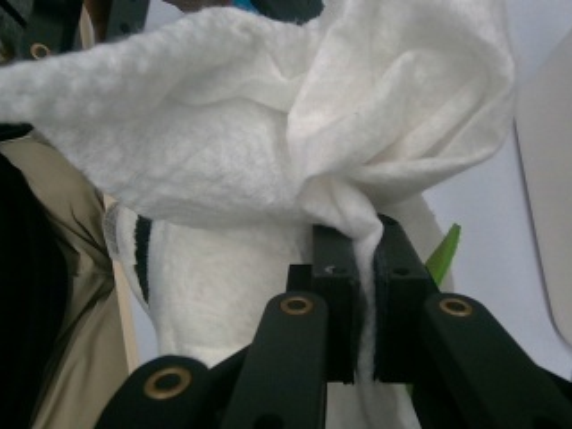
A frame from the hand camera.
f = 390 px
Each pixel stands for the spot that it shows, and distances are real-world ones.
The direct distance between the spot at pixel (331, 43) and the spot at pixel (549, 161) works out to 28.3 cm.
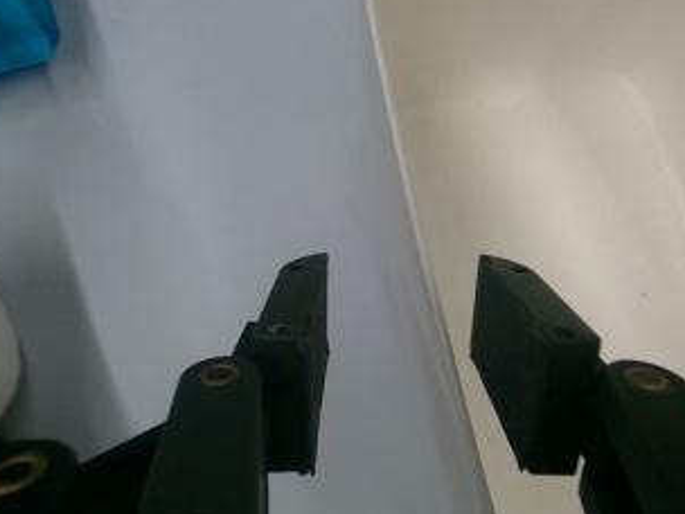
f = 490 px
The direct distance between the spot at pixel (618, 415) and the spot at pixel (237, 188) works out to 24.1 cm.
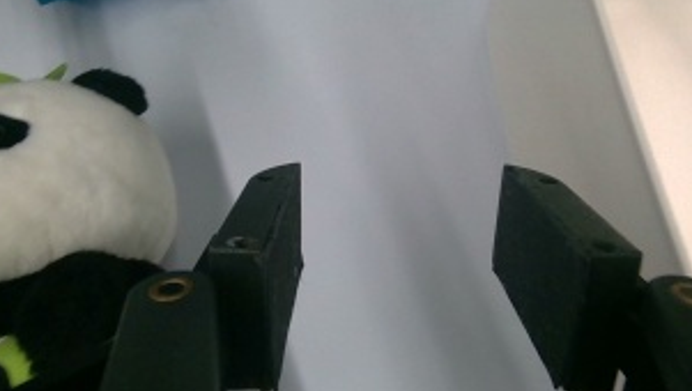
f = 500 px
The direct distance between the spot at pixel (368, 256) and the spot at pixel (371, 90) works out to 10.1 cm.
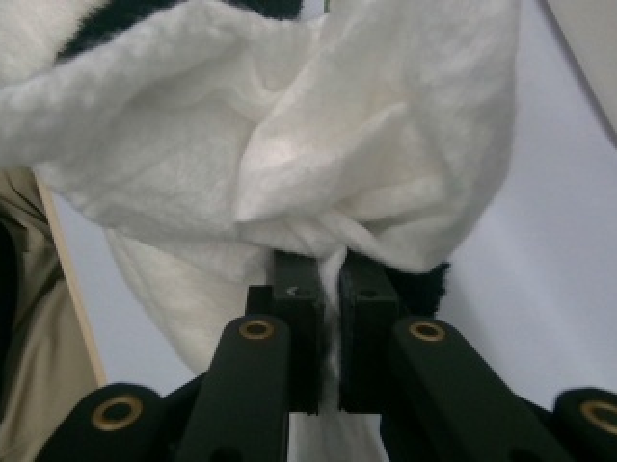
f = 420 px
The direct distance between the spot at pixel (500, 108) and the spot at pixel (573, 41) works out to 23.3 cm.
